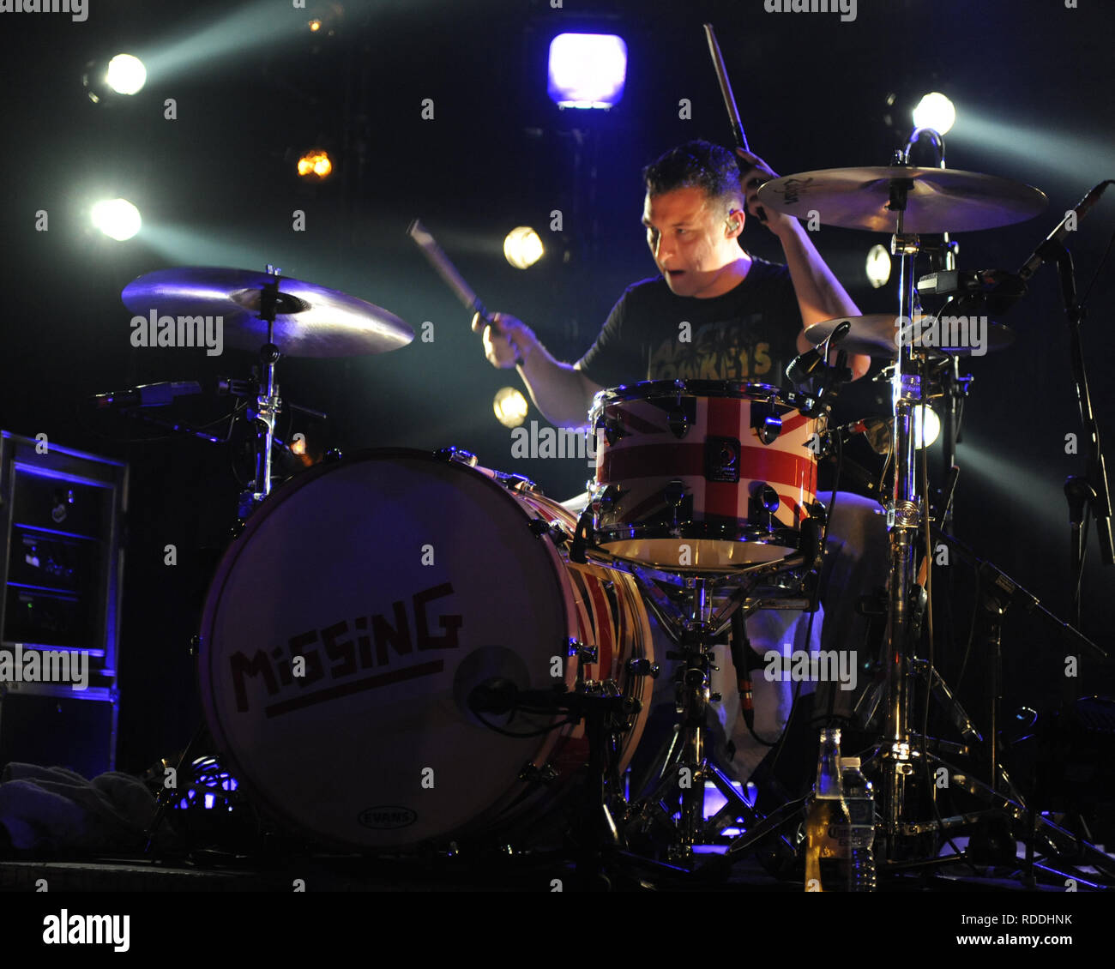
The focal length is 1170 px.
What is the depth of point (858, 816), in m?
2.549
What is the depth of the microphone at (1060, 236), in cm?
325.2
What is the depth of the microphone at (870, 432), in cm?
338.5
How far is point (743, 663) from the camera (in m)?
2.926
